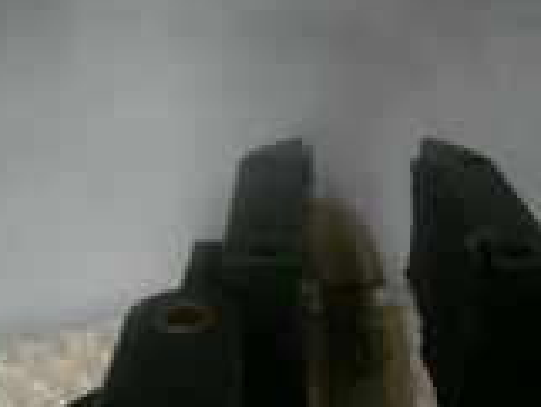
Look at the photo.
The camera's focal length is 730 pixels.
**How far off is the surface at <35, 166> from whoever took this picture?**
About 12.0 centimetres.

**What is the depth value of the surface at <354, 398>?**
The camera is 10.2 centimetres from the surface at <354, 398>.

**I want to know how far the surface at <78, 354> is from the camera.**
About 11.3 centimetres.

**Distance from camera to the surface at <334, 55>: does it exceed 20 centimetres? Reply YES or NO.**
NO

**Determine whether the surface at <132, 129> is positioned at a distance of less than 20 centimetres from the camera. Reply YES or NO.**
YES

